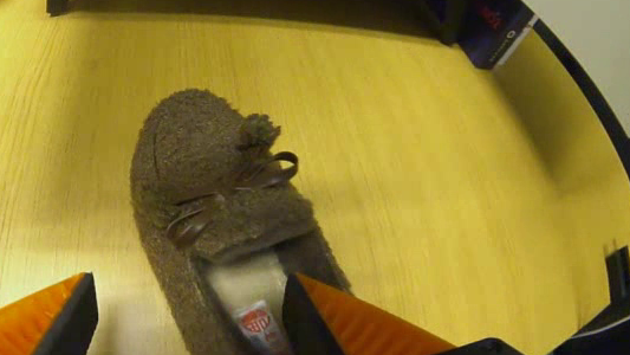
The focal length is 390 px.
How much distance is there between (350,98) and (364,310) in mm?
237

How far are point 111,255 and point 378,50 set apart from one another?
335mm

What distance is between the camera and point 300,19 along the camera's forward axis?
0.367 metres

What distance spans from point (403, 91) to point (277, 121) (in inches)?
5.72

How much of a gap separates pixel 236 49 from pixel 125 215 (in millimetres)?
196

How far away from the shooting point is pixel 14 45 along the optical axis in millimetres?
231

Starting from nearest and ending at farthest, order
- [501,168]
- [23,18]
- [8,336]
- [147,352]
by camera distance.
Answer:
[8,336] → [147,352] → [23,18] → [501,168]

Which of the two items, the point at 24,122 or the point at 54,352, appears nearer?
the point at 54,352

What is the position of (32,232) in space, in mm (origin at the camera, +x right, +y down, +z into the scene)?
(-167, 46, 182)

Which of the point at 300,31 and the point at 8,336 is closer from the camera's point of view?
the point at 8,336

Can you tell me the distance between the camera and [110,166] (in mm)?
223

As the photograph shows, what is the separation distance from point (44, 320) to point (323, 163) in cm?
22.1

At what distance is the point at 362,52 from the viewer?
37.0cm

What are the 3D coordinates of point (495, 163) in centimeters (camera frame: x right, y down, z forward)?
(18.9, -0.8, 35.8)

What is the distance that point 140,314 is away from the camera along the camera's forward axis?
0.190m

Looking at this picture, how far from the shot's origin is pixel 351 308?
0.445 feet

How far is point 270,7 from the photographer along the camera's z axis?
36.1 cm

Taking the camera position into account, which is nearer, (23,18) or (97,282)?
(97,282)

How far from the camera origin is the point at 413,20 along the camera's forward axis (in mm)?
442

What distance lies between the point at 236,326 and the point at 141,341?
0.077m

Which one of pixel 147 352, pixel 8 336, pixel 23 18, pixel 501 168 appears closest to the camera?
pixel 8 336

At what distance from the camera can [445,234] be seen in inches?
11.57

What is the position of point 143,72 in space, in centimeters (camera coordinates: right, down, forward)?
(-13.4, -9.5, 26.7)
